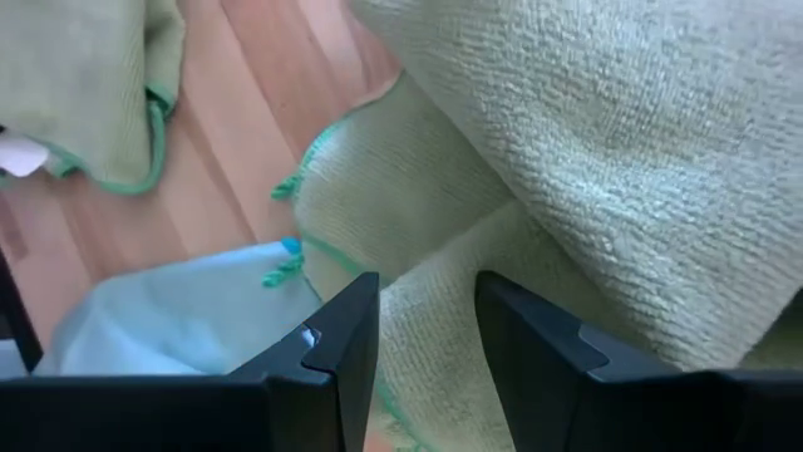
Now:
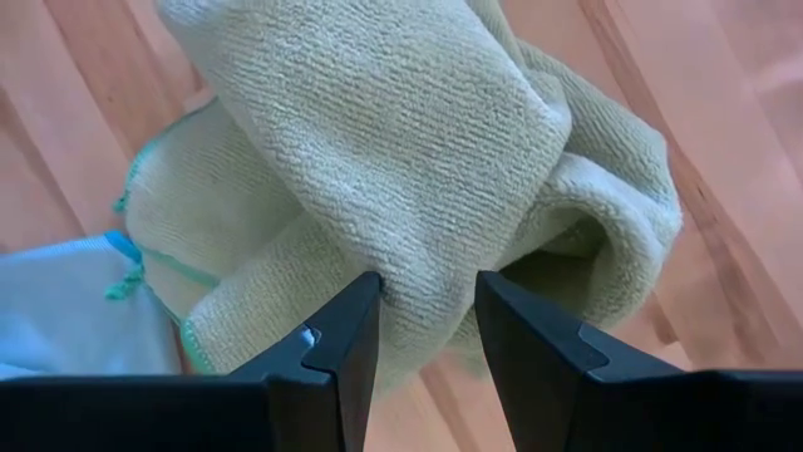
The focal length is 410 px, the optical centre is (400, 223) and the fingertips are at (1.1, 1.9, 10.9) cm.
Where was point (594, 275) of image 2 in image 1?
out of view
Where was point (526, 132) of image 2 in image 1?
out of view
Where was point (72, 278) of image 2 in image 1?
[243, 279]
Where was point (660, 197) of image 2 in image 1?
out of view
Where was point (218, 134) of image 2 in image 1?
[408, 123]
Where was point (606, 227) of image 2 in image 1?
out of view
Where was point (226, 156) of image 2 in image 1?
[415, 146]
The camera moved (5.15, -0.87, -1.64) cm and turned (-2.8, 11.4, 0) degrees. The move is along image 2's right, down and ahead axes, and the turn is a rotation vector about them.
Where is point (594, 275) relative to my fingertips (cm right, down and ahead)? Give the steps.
Match in image 1: out of view, so can't triangulate
Depth by eye ≈ 13.6 cm
Right of the camera = (x - centre x) · depth / focal length = (594 - 400) · 13.6 / 410 = 6.4 cm
Down from the camera = (y - centre y) · depth / focal length = (275 - 223) · 13.6 / 410 = 1.7 cm
Offset = (right, down, depth) - fingertips = (6.4, 1.7, 13.6) - (1.1, 1.9, 10.9) = (5.3, -0.2, 2.7) cm
Between the fingers? no
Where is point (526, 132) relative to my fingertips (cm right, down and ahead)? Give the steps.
Match in image 1: out of view, so can't triangulate
Depth by eye ≈ 12.4 cm
Right of the camera = (x - centre x) · depth / focal length = (526 - 400) · 12.4 / 410 = 3.8 cm
Down from the camera = (y - centre y) · depth / focal length = (132 - 223) · 12.4 / 410 = -2.8 cm
Offset = (right, down, depth) - fingertips = (3.8, -2.8, 12.4) - (1.1, 1.9, 10.9) = (2.7, -4.7, 1.5) cm
Between the fingers? no
